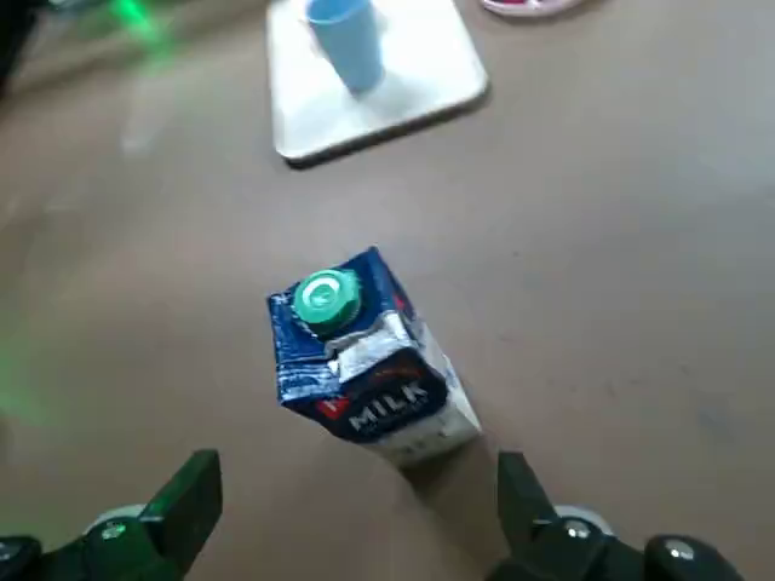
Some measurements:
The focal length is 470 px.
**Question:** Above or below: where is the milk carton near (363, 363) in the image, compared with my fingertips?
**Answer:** Above.

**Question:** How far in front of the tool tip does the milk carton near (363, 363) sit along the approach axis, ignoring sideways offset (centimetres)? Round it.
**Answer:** About 5 cm.

